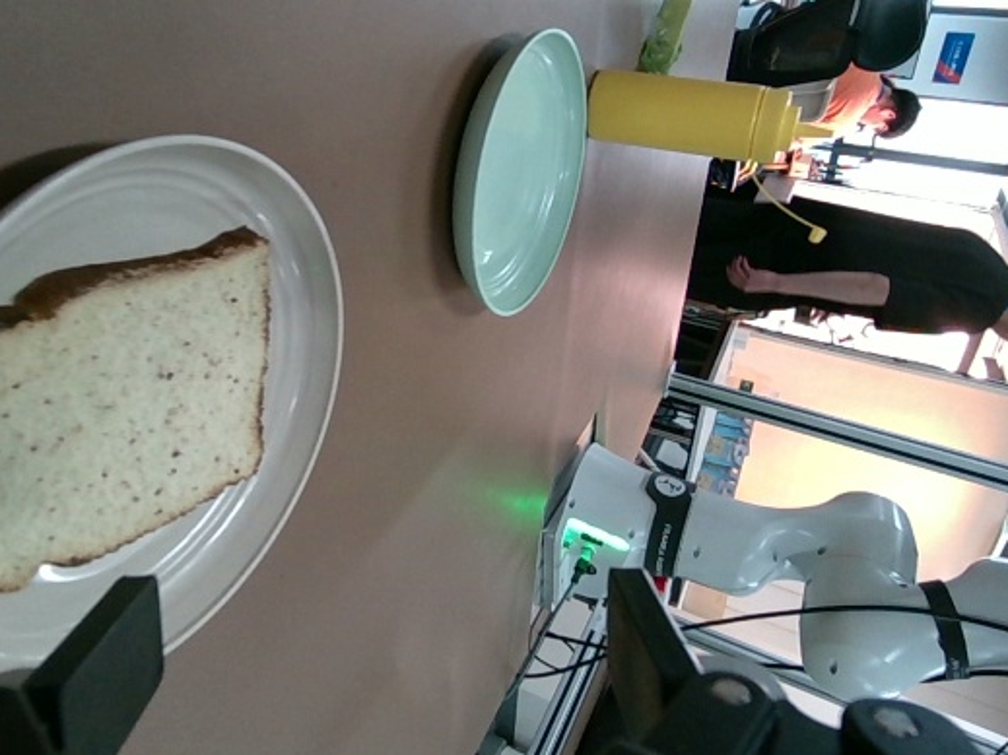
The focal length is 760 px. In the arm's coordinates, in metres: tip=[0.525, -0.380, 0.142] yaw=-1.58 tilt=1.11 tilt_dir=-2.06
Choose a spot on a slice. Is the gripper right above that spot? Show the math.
Slice: pixel (78, 412)
Spot straight below the gripper: (17, 416)
Gap right in the image ≈ 0.019 m
Gap up in the image ≈ -0.011 m
Image right, in the arm's axes = (cos(yaw), sin(yaw)) = (cos(-1.58), sin(-1.58)) = (-0.009, -1.000)
Image up, in the arm's axes = (-sin(yaw), cos(yaw)) = (1.000, -0.009)
Move = gap right × image right + gap up × image up = 0.019 × (-0.009, -1.000) + (-0.011) × (1.000, -0.009) = (-0.011, -0.019) m
New position = tip + move = (0.525, -0.380) + (-0.011, -0.019) = (0.514, -0.399) m
Length of the move = √((-0.011)² + (-0.019)²) = 0.022 m
Lined up (within 0.02 m)? 0.022 ≥ 0.02, so no
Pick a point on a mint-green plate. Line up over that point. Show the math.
Mint-green plate: pixel (523, 144)
Spot straight below the gripper: (17, 416)
Gap right in the image ≈ 0.409 m
Gap up in the image ≈ -0.035 m, ignoring height (the point only appears above the landing spot because of the viewpoint)
Image right, in the arm's axes = (cos(yaw), sin(yaw)) = (cos(-1.58), sin(-1.58)) = (-0.009, -1.000)
Image up, in the arm's axes = (-sin(yaw), cos(yaw)) = (1.000, -0.009)
Move = gap right × image right + gap up × image up = 0.409 × (-0.009, -1.000) + (-0.035) × (1.000, -0.009) = (-0.039, -0.409) m
New position = tip + move = (0.525, -0.380) + (-0.039, -0.409) = (0.486, -0.789) m
Length of the move = √((-0.039)² + (-0.409)²) = 0.411 m
Lined up already (within 0.02 m)? 0.411 ≥ 0.02, so no
